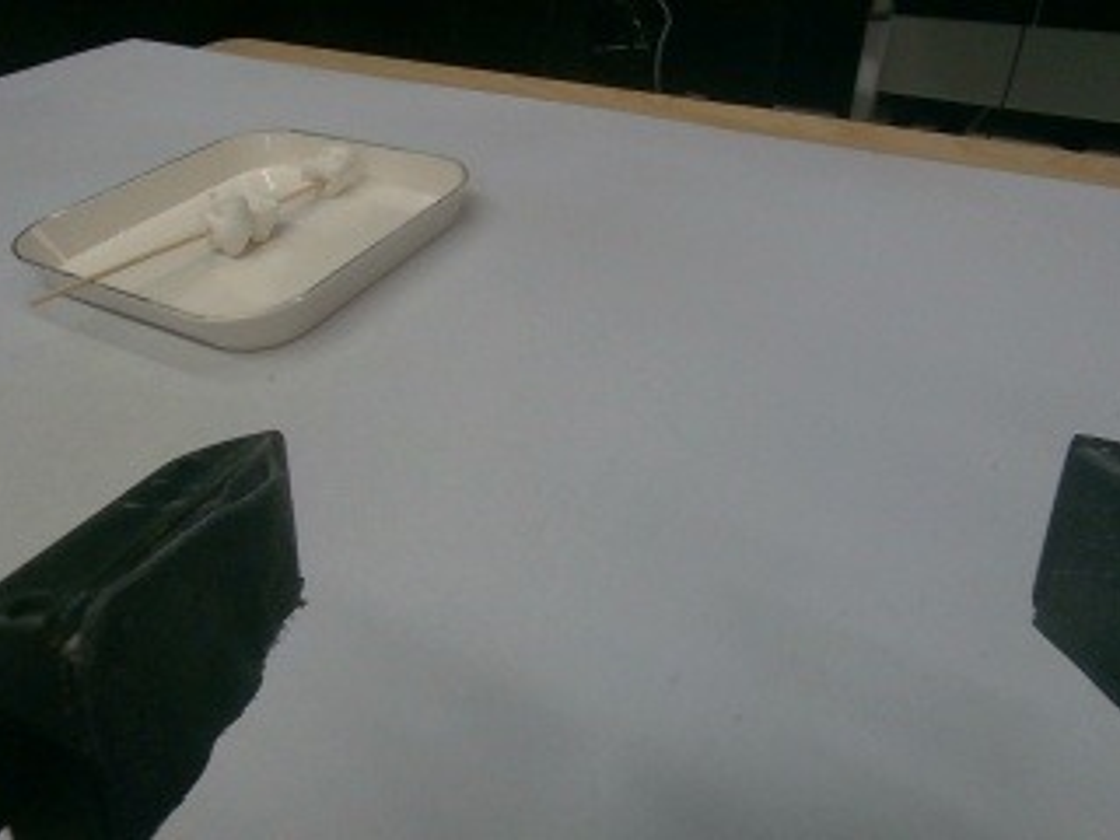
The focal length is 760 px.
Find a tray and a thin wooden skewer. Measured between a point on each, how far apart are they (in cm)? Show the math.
Tray: pixel (376, 246), depth ≈ 29.3 cm
Thin wooden skewer: pixel (124, 264), depth ≈ 32.2 cm
Offset in the image plane ≈ 11.6 cm
Depth offset = 32.2 - 29.3 = 2.9 cm
Straight-line distance = sqrt(offset in the image plane^2 + depth offset^2) = sqrt(11.6^2 + 2.9^2) = 12.0 cm
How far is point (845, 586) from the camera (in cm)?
19.1
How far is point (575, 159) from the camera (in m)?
0.400
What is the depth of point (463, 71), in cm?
59.6
